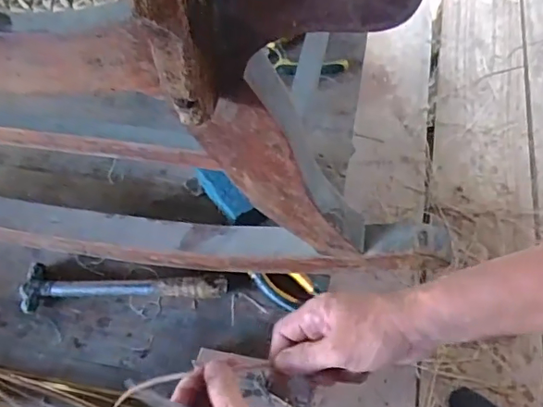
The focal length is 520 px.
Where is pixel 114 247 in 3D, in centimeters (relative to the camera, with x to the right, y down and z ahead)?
(-18.4, 5.2, 61.9)

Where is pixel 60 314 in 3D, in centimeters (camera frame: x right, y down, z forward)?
(-24.5, 12.8, 61.4)

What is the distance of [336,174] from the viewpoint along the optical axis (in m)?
0.715

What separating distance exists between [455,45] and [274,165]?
5.055 ft

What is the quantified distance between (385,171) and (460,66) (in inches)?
20.00

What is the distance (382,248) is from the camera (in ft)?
1.694

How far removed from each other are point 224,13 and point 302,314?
9.87 inches

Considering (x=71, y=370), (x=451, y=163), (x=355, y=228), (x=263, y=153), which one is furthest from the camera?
(x=451, y=163)

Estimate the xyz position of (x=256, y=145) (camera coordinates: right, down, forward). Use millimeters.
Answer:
(-12, -46, 416)

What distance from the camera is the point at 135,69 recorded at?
0.372m

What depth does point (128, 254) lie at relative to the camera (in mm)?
622

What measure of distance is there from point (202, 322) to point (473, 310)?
323 mm

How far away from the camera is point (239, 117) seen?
0.394 metres

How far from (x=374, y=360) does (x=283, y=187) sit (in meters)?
0.161

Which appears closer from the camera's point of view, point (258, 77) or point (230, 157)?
point (258, 77)

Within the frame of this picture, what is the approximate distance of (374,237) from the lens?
0.524 meters

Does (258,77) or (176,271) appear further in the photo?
(176,271)

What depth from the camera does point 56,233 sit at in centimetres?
62.5

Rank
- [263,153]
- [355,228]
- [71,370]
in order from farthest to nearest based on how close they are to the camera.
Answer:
[71,370] > [355,228] > [263,153]

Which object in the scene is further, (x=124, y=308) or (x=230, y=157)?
(x=124, y=308)

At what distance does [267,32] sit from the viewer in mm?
326

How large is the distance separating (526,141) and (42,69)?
149.3 centimetres

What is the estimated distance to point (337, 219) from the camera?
49.9 cm
